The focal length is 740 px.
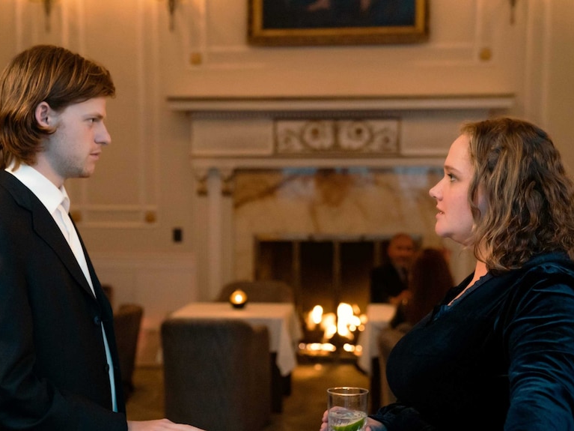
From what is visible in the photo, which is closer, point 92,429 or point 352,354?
point 92,429

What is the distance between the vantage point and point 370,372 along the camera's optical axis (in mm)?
4824

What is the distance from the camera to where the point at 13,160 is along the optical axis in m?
1.69

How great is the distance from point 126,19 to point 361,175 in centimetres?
240

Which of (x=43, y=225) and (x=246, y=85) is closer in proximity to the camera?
(x=43, y=225)

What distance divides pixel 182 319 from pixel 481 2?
3672mm

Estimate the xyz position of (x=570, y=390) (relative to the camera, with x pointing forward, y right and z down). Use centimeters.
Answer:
(118, 45, 28)

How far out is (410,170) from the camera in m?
6.22

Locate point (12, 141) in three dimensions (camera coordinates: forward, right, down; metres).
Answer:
(1.65, -0.61, -0.16)

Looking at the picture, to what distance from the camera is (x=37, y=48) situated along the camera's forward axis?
5.55ft

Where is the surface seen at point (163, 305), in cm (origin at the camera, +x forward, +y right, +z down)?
(649, -108, 78)

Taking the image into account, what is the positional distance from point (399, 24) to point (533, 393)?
5.26 m

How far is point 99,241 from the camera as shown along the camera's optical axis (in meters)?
6.50

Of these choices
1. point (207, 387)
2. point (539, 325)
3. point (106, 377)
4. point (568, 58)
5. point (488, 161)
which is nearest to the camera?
point (539, 325)

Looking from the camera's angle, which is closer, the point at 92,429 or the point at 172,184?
the point at 92,429

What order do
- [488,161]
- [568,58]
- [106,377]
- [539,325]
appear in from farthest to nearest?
1. [568,58]
2. [106,377]
3. [488,161]
4. [539,325]

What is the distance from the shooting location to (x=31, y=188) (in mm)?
1661

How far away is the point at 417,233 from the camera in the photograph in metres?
6.27

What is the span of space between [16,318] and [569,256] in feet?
3.51

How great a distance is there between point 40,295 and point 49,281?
4 cm

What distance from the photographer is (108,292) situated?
607 cm

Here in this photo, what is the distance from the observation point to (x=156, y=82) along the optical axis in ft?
20.9

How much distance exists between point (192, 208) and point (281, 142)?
981mm
